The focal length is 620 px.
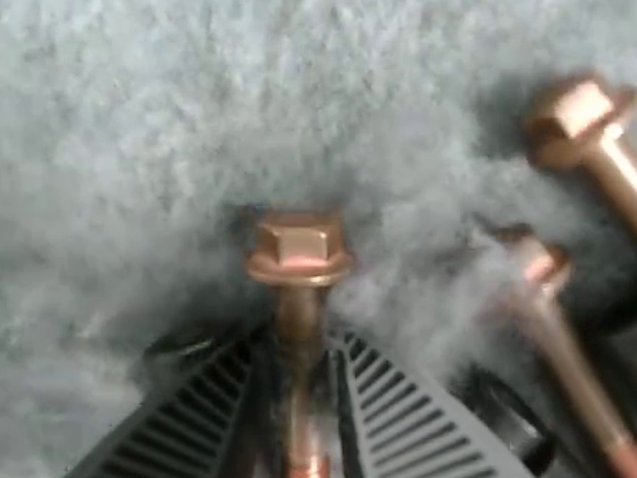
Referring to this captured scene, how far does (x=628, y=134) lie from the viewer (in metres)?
0.12

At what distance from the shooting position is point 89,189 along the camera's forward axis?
126 millimetres

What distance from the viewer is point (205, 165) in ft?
0.40

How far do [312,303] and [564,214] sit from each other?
51 millimetres

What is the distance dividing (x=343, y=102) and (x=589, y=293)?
0.06 m

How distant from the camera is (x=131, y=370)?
5.21 inches

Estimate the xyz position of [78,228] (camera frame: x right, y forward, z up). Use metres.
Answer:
(-0.049, 0.127, 0.002)

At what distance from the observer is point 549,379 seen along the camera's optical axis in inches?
4.97

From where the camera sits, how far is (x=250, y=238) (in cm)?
12.5

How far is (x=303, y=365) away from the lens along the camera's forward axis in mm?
117

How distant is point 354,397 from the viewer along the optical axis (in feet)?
0.34

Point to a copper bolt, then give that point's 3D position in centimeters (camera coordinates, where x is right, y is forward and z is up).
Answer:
[300,257], at (-0.3, 11.1, -0.3)

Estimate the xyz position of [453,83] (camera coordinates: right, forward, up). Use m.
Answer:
(0.025, 0.118, 0.029)

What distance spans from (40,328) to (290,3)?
0.08 m

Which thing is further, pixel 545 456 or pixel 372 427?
pixel 545 456

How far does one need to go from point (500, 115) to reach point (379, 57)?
25mm

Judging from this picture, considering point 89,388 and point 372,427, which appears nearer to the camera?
point 372,427
